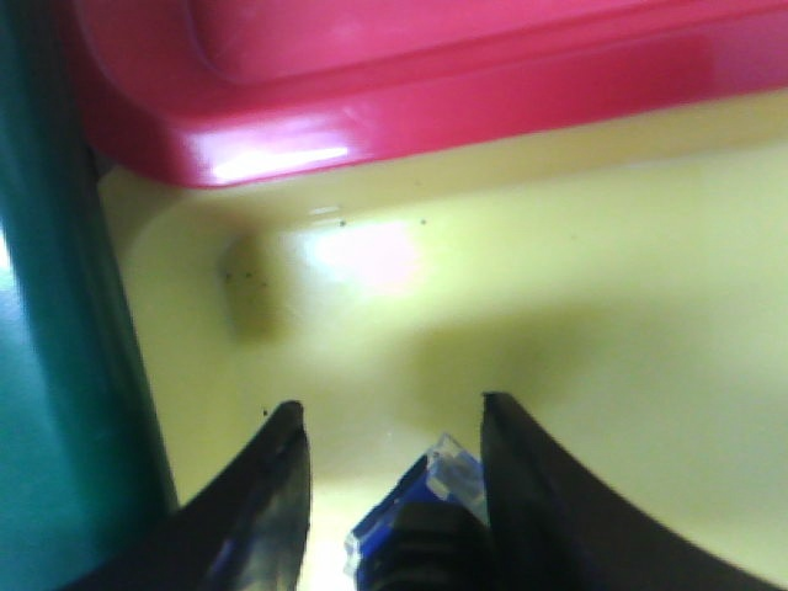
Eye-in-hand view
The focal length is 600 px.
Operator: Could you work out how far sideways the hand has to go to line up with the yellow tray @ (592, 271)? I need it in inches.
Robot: right by 1.9 inches
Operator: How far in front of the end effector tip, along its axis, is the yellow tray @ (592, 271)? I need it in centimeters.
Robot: 4.7 centimeters
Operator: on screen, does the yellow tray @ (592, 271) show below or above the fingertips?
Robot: above
